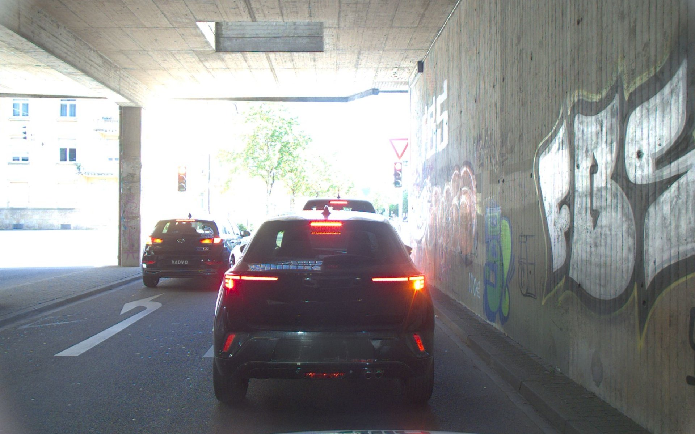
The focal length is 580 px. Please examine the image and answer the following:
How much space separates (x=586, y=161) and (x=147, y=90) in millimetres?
13327

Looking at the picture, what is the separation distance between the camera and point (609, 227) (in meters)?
4.67

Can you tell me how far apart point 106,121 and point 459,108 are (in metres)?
42.3

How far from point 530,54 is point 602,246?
2.59 metres

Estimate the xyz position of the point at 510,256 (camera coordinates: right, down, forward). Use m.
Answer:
(1.92, 0.51, 7.12)

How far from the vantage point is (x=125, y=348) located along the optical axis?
21.7ft

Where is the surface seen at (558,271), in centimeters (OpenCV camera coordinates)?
(200, 54, 568)

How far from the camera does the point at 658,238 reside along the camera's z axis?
13.0 feet

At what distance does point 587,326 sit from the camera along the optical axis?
5.07 metres

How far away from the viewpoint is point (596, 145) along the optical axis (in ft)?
16.0

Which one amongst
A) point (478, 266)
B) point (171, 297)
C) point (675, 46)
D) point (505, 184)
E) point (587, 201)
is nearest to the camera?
point (675, 46)

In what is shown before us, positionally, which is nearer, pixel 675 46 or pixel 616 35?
pixel 675 46

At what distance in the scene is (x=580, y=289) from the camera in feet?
17.1

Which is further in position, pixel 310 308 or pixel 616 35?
pixel 616 35

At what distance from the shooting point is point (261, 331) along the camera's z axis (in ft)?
14.5

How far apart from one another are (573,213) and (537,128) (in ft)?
4.18

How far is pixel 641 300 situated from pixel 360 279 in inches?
79.3

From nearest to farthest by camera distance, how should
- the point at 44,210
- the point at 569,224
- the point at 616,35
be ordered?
the point at 616,35 < the point at 569,224 < the point at 44,210

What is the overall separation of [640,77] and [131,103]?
1297cm

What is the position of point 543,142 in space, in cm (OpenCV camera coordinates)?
(199, -70, 609)

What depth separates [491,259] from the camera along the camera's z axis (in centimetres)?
802

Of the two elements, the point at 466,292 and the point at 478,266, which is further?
the point at 466,292

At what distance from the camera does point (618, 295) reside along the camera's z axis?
450 cm
